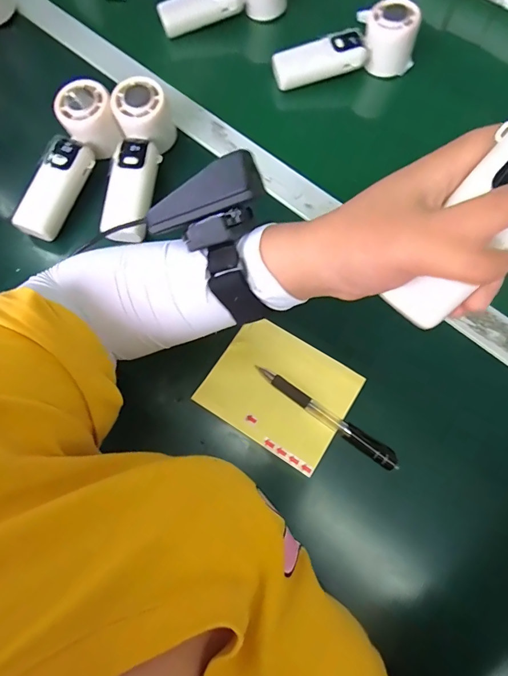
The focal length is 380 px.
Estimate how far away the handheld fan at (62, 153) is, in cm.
40.3
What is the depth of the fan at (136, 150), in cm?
41.3
